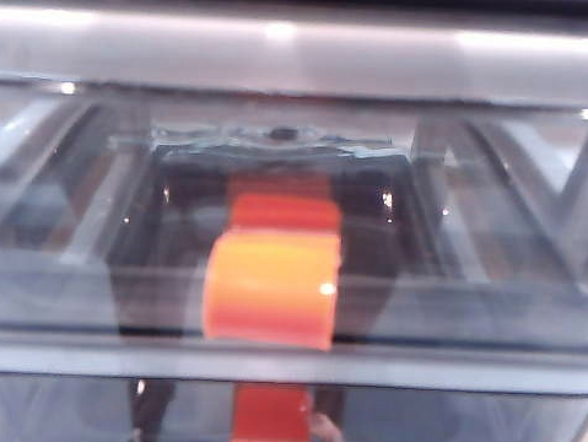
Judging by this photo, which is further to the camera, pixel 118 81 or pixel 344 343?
pixel 344 343

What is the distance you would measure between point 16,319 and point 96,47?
0.052 meters

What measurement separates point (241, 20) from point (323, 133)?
1.9 centimetres

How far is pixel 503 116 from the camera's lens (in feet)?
0.252

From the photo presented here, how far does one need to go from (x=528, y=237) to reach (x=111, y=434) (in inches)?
3.53

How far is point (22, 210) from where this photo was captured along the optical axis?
0.285 ft

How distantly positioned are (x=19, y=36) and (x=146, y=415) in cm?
7.5

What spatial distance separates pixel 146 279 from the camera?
0.302 ft

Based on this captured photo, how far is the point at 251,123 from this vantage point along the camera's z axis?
0.257 ft

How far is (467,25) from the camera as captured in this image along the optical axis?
0.070 metres

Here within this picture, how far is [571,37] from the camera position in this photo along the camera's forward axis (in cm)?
7.0

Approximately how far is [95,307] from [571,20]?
0.271ft

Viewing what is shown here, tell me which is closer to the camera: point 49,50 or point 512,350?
point 49,50

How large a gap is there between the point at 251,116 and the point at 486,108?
3.2 centimetres

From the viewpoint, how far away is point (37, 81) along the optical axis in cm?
7.3

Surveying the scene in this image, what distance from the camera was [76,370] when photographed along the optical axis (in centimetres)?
10.3

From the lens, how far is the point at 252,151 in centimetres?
8.2

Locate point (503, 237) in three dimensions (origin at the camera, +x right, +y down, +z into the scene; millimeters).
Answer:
(33, 3, 89)

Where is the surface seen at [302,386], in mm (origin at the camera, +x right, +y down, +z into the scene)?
(2, 32, 106)

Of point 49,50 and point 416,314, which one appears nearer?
point 49,50

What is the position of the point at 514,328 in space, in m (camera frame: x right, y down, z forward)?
(0.038, 0.018, 0.096)
